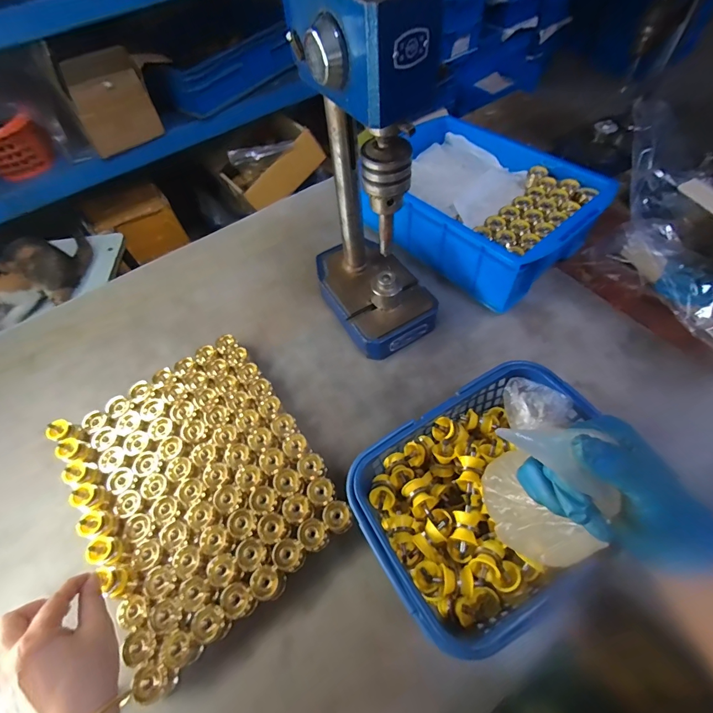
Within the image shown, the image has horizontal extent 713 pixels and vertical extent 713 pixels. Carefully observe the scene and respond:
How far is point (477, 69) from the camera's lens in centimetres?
157.9

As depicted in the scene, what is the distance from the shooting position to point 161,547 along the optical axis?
0.405 metres

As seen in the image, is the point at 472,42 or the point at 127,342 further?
the point at 472,42

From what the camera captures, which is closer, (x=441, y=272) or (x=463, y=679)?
(x=463, y=679)

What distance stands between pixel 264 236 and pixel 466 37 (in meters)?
1.461

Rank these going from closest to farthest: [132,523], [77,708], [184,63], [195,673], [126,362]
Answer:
1. [77,708]
2. [195,673]
3. [132,523]
4. [126,362]
5. [184,63]

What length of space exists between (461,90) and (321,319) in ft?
4.879

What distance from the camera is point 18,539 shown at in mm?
430

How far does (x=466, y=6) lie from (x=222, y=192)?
112.5 cm

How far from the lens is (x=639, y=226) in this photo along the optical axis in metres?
0.525

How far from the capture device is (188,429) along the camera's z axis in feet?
1.552

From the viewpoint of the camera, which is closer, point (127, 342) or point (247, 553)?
point (247, 553)

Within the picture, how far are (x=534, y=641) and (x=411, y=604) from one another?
0.144m

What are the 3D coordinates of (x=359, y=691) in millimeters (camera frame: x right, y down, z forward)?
(3, 310, 345)

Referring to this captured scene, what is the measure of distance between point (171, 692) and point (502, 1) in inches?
92.63

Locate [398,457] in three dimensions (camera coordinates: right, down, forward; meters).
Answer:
(0.043, 0.104, 0.381)

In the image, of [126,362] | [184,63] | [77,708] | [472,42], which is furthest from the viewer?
[472,42]

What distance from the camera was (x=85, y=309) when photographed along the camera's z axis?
0.591 meters

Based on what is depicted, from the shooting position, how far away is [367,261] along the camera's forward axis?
579 mm

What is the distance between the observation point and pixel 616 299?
1.846ft

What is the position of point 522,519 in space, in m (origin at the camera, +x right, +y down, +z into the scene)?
(0.128, 0.126, 0.287)

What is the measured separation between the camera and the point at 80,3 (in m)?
0.760

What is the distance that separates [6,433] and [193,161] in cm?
107.7
